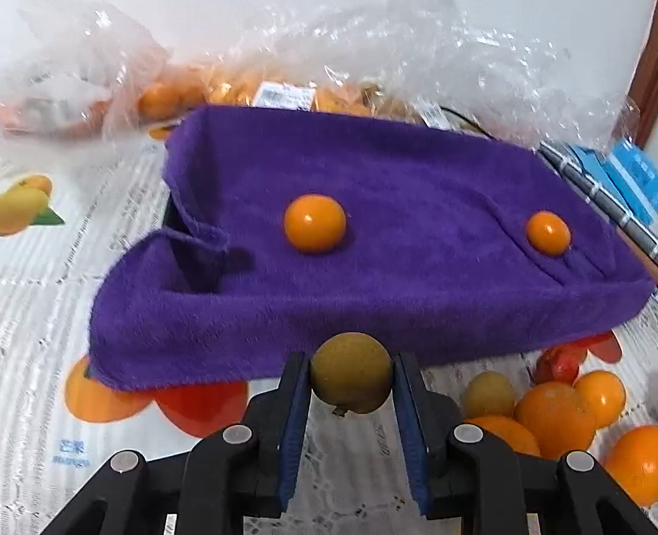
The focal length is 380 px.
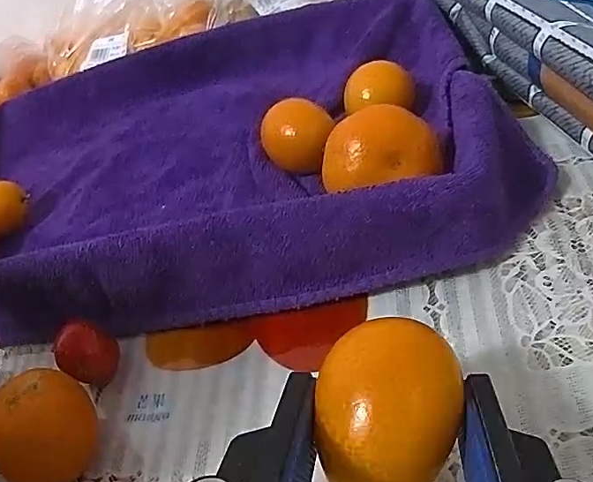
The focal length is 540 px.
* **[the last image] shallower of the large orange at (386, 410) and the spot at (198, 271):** the large orange at (386, 410)
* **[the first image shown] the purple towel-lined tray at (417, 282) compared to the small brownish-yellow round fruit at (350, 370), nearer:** the small brownish-yellow round fruit
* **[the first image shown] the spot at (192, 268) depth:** 15.8 centimeters
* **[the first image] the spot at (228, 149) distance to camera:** 26.0 centimeters
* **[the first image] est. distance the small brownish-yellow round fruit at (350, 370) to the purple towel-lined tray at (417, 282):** 11.0 centimeters
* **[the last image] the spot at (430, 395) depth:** 9.8 centimeters
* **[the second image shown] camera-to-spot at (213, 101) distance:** 32.0 centimeters
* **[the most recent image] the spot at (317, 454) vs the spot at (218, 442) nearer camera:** the spot at (317, 454)
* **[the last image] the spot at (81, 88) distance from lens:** 36.0 centimeters
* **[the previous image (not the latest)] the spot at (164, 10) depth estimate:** 32.6 centimeters
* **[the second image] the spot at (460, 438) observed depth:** 10.4 centimeters
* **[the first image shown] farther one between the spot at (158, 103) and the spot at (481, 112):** the spot at (481, 112)
